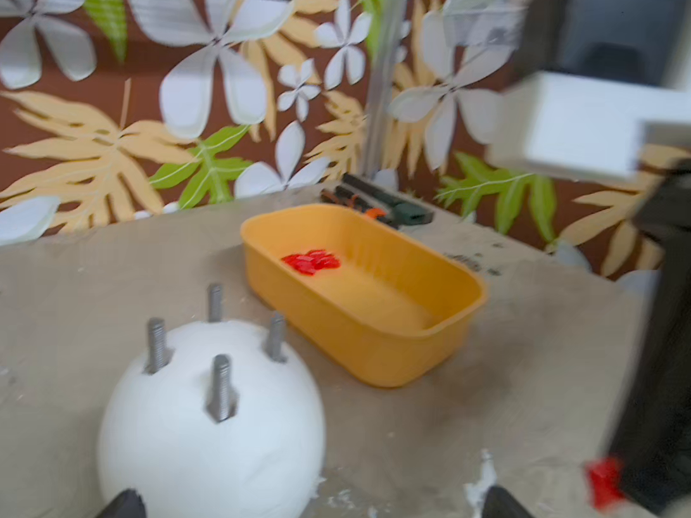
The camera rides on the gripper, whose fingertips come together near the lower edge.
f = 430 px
depth to the orange tray at (386,309) (mm)	469
hand lateral shift for the orange tray at (386,309) (mm)	77 right
